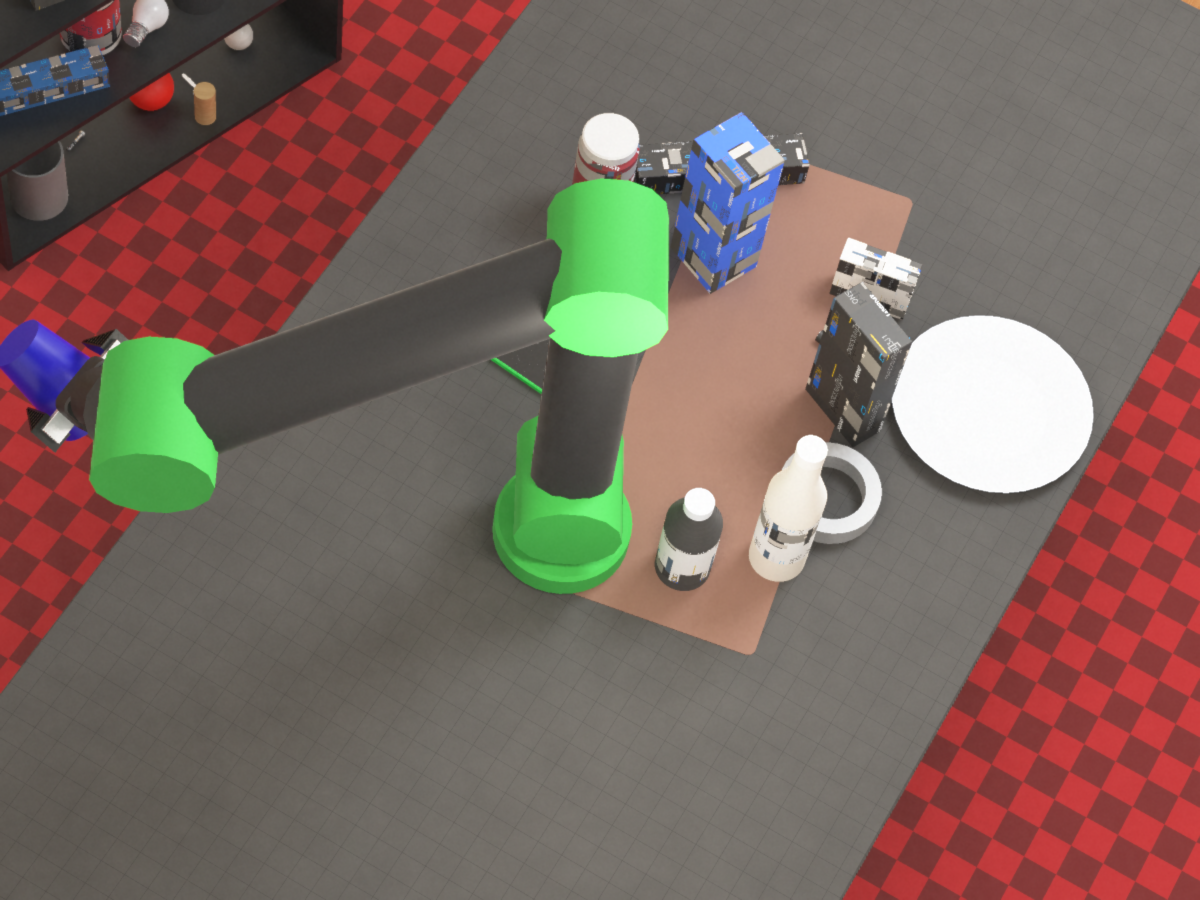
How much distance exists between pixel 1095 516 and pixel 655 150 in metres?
1.10

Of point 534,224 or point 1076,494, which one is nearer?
point 534,224

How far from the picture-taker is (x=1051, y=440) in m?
3.15

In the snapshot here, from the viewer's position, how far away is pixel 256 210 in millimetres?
4153

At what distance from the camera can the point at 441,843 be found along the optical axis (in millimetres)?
2865

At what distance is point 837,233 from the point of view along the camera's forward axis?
10.695ft

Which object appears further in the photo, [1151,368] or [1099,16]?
[1151,368]

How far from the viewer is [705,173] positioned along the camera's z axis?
306.5 centimetres

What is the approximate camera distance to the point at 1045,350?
125.75 inches

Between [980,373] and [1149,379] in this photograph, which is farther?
[1149,379]

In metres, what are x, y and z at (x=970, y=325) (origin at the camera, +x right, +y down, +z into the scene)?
(0.406, -0.137, 3.199)

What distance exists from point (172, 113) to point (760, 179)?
4.644 ft

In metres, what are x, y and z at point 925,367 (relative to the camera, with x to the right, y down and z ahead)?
(0.354, -0.090, 3.173)

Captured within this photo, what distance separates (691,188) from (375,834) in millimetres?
770

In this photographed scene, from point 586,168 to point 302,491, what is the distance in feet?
1.52

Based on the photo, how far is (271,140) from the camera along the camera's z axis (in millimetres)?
4213

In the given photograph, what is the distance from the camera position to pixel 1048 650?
3.93 meters
